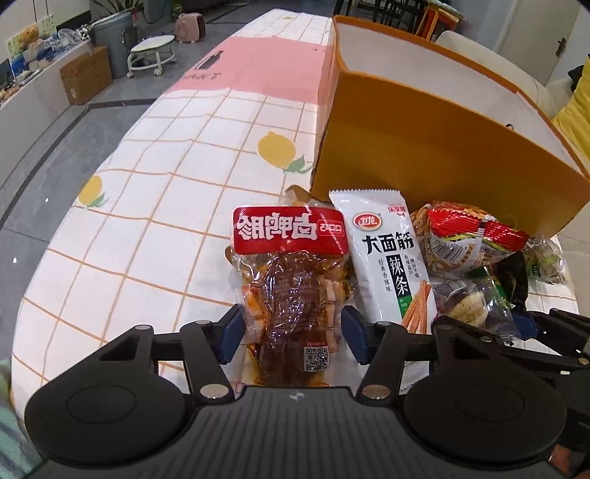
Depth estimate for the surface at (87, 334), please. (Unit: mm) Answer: Approximately 139 mm
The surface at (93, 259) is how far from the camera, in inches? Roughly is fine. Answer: Approximately 7 in
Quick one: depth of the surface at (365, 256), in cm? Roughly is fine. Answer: Approximately 16 cm
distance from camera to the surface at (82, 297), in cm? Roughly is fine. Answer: Approximately 15 cm
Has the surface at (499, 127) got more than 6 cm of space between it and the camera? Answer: Yes
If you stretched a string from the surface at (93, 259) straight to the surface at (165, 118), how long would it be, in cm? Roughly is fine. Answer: Approximately 18 cm
